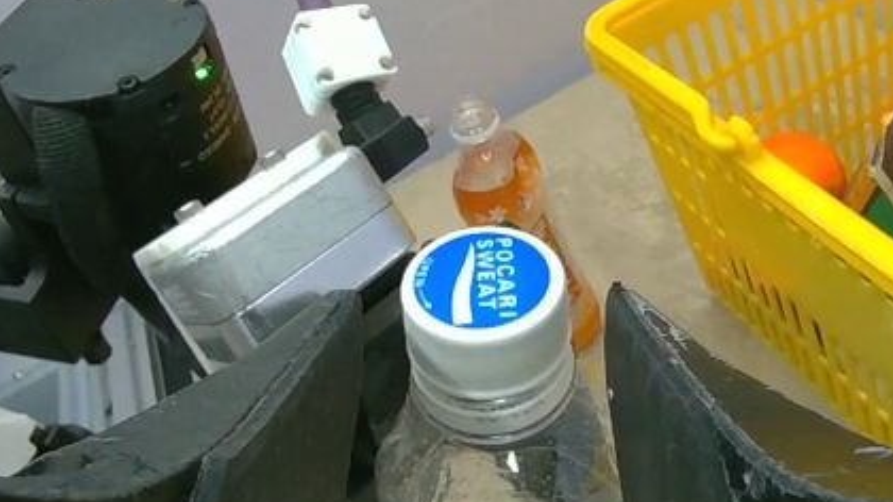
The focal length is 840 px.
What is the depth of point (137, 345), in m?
0.77
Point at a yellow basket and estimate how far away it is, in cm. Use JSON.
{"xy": [821, 9], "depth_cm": 54.5}
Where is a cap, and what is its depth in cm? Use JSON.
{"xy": [481, 296], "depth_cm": 14.2}
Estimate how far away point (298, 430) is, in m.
0.10
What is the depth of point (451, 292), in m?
0.14
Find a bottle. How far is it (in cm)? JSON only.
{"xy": [496, 466], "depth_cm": 15.3}
